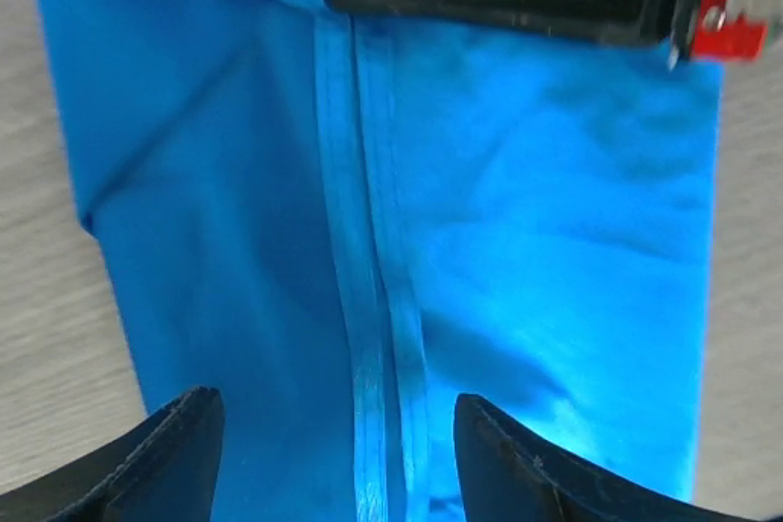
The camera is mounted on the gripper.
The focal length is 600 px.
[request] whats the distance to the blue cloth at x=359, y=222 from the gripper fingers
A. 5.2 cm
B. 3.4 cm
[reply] A
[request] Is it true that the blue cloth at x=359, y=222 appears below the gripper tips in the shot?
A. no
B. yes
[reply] A
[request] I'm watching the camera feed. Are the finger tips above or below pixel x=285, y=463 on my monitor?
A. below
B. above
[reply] B
